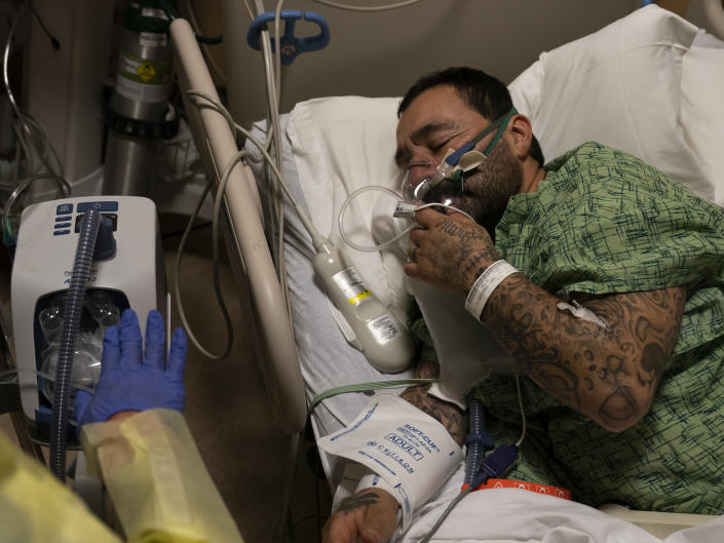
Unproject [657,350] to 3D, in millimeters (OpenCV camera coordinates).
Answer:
(434, 117, 1239)

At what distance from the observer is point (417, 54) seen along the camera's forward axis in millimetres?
1966

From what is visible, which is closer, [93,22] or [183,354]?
[183,354]

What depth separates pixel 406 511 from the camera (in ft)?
3.99

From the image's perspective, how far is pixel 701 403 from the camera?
1344 millimetres

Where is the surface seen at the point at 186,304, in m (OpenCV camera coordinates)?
(-0.51, 0.09, 2.33)

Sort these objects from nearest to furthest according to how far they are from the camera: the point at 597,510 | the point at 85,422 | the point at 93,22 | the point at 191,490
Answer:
the point at 191,490, the point at 85,422, the point at 597,510, the point at 93,22

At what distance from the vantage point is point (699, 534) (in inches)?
45.6

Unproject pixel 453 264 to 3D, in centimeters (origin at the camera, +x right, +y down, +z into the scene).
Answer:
(15, -1, 134)

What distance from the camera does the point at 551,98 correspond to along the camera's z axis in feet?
5.95

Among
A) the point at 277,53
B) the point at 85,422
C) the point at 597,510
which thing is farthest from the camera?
the point at 277,53

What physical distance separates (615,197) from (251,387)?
3.77ft

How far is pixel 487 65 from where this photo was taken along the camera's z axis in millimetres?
2049

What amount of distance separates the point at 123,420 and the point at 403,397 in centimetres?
67

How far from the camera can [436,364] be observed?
57.9 inches

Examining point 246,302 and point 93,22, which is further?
point 93,22

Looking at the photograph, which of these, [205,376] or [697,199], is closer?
[697,199]

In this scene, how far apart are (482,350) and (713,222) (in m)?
0.42

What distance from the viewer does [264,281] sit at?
1.22 m

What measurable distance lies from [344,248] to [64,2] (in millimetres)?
1054

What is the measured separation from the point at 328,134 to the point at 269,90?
0.88 ft

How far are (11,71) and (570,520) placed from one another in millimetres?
2177

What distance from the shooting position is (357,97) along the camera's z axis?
1.88 metres
